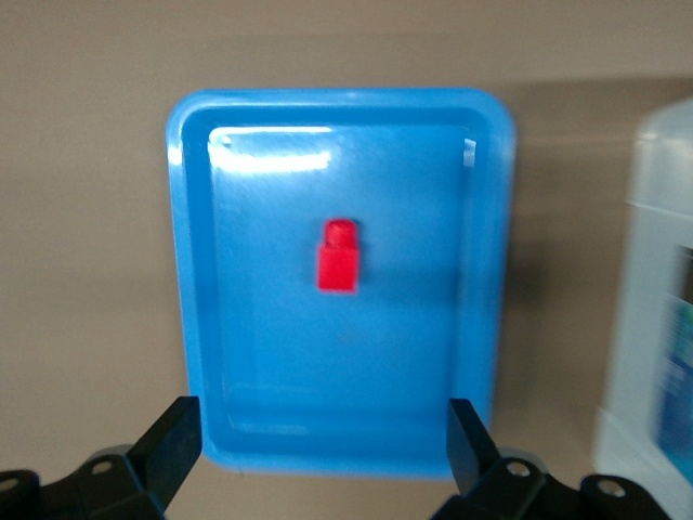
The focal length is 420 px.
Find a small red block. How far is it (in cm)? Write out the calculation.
Position in the image: (338, 257)
Edges: (338, 218), (338, 293)
Size in pixels = 293 - 218 = 75 px
Actual size ≈ 6.2 cm
Distance from the camera = focal length · actual size / size in pixels = 420 · 6.2 / 75 = 34.7 cm
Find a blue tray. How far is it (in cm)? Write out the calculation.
Position in the image: (261, 347)
Edges: (340, 89), (340, 475)
Size in pixels = 475 - 89 = 386 px
Actual size ≈ 33.4 cm
Distance from the camera = focal length · actual size / size in pixels = 420 · 33.4 / 386 = 36.3 cm
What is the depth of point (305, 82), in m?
0.33
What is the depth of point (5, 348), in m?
0.40
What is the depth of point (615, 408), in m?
0.38
